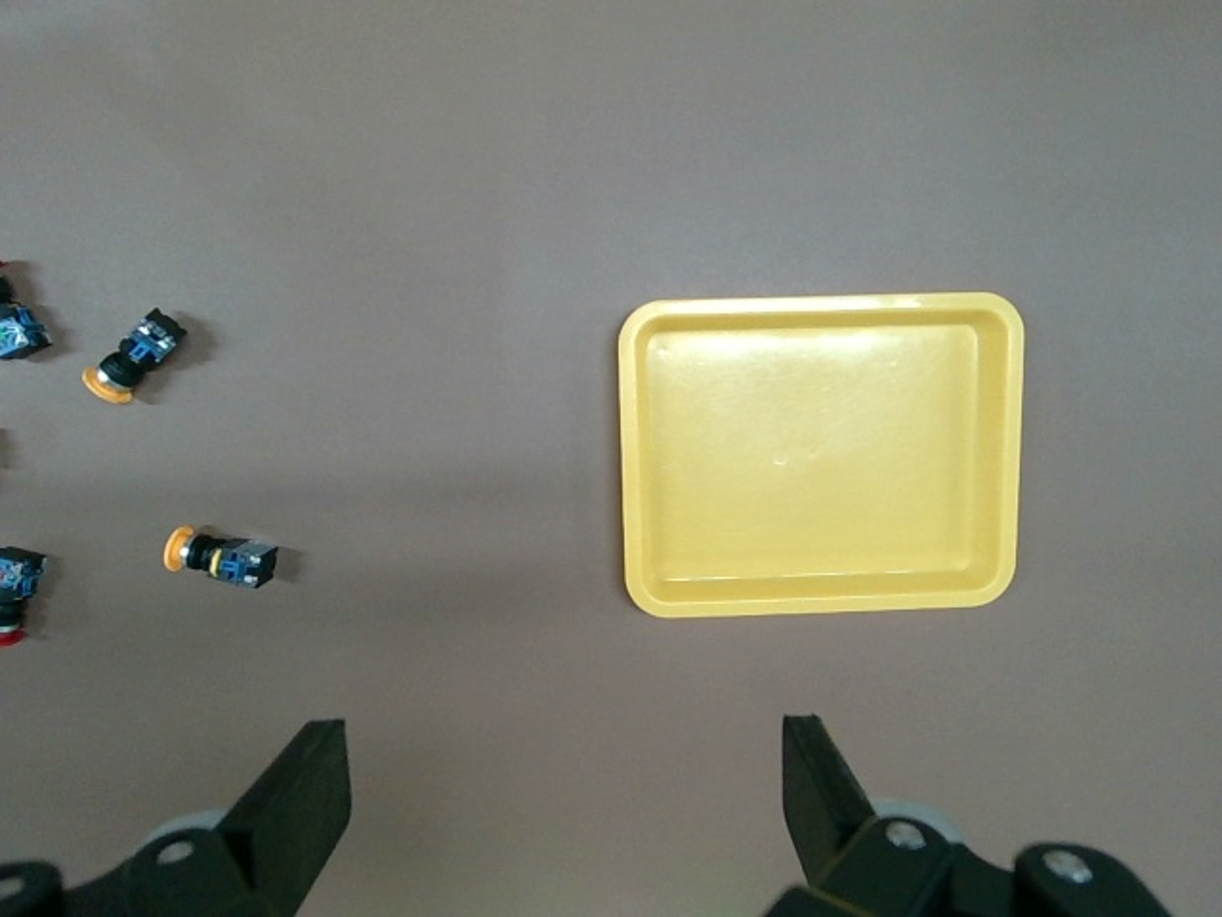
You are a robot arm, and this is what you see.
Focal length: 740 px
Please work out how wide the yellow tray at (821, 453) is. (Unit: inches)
approximately 13.2 inches
